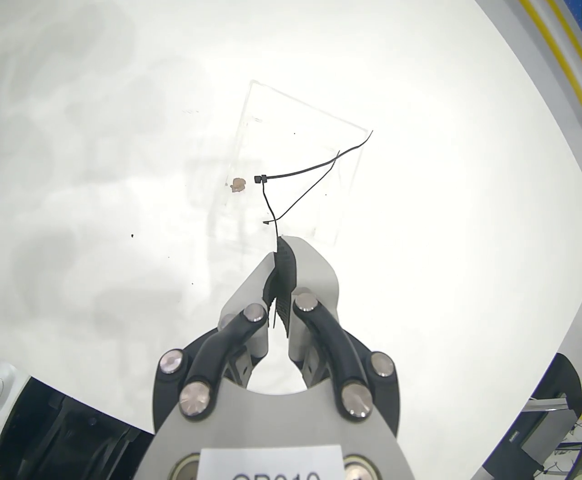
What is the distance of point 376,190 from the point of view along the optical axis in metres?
0.228

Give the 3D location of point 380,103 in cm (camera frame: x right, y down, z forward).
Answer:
(10.0, -13.3, 22.2)

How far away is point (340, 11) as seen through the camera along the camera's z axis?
0.206 m

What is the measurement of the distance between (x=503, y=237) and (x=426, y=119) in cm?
19.6

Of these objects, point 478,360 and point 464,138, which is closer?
point 464,138

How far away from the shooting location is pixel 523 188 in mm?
282

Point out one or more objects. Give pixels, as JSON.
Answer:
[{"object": "clear rectangular sheet", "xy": [291, 136]}, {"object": "thin black zip tie", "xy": [260, 179]}]

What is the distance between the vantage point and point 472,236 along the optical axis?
0.263 meters

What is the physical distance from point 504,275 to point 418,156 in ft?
0.711

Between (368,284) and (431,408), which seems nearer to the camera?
(368,284)

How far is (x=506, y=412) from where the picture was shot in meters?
0.303

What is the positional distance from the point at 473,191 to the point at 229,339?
1.069ft

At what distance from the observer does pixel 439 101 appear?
240 millimetres

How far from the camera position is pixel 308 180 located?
0.691 feet

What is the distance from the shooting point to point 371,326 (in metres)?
0.237

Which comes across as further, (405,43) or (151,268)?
(405,43)

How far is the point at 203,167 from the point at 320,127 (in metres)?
0.115

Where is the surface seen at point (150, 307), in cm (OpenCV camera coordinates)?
(-11.7, 6.6, 18.8)
